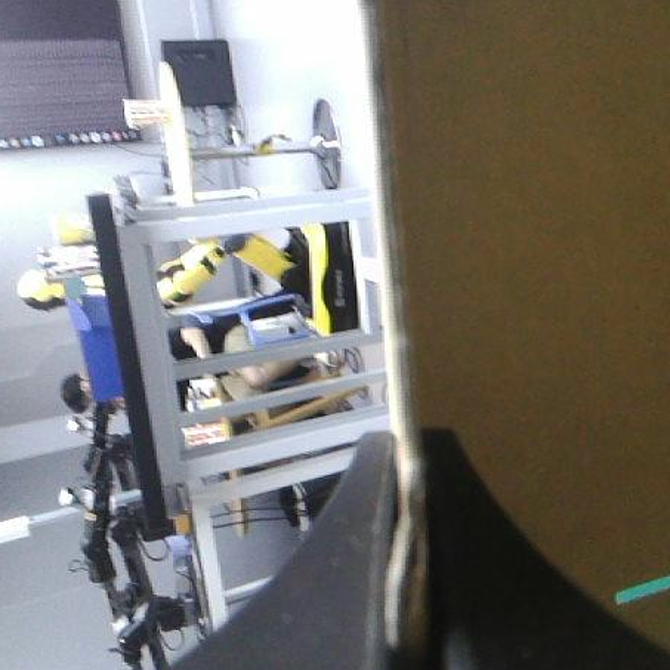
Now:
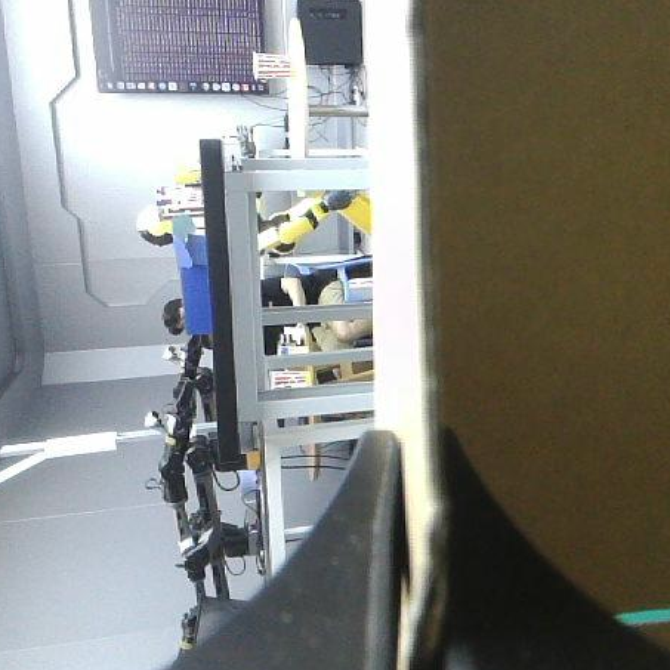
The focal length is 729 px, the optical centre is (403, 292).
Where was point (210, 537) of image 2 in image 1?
[146, 613]
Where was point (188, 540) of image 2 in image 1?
[122, 620]
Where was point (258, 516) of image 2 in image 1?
[192, 583]
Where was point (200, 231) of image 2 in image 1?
[95, 290]
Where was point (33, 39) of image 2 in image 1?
out of view
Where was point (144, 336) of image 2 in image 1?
[36, 410]
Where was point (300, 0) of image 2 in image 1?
[166, 44]
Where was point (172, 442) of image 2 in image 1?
[92, 518]
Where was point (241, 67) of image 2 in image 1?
[111, 115]
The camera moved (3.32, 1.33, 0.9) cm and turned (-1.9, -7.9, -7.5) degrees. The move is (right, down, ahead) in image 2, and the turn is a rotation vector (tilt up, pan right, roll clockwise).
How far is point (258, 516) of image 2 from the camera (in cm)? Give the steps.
In image 1: (192, 583)
Lens distortion: small
Corrected for the turn = (192, 583) rotated by (1.9, 7.9, 7.5) degrees = (266, 524)
Disparity in x = 266 - 258 = 8 px, too small to triangulate
Estimated depth: about 229.8 cm
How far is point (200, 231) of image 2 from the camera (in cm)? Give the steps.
In image 1: (95, 290)
Lens distortion: small
Corrected for the turn = (95, 290) rotated by (1.9, 7.9, 7.5) degrees = (211, 234)
Disparity in x = 211 - 200 = 11 px
Pixels from centre = 211 - 403 = -192 px
Depth = (focal length * move right - pixels from centre * move ahead) / disparity = (729 * 3.32 - (-192) * 0.9) / 11 = (2420.28 - (-172.8)) / 11 = 2593.08 / 11 = 235.7 cm
